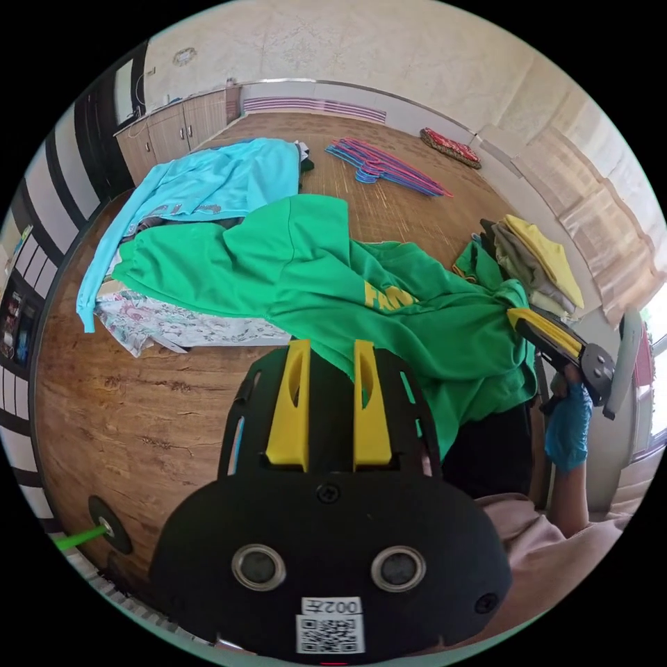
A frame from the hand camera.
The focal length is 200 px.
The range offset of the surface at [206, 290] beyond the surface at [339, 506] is 264 millimetres.
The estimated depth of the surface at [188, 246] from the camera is 324 millimetres.
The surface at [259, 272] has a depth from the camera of 295 millimetres.
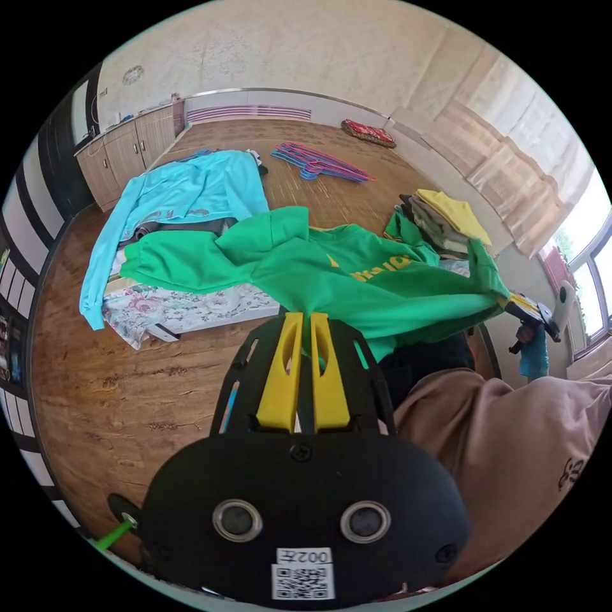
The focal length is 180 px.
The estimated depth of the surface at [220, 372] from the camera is 868 millimetres.
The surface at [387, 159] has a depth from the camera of 1277 millimetres.
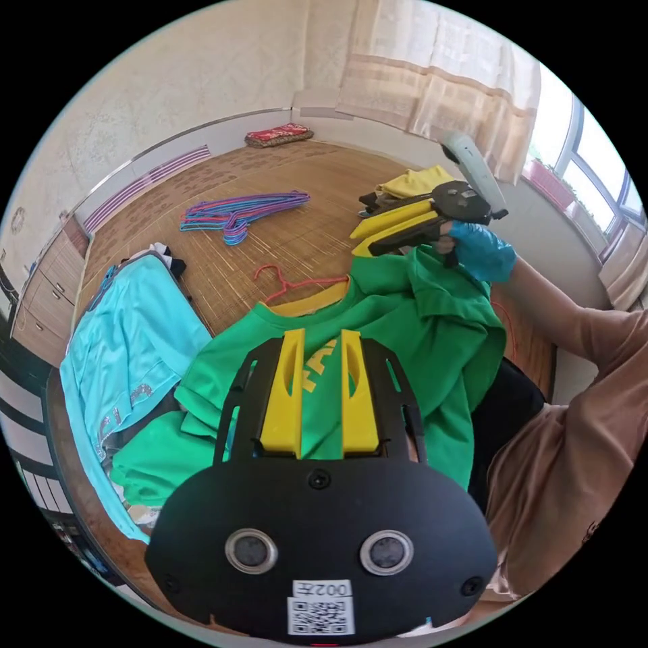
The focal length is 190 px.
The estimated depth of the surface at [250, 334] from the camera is 381 millimetres.
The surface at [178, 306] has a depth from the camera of 390 millimetres.
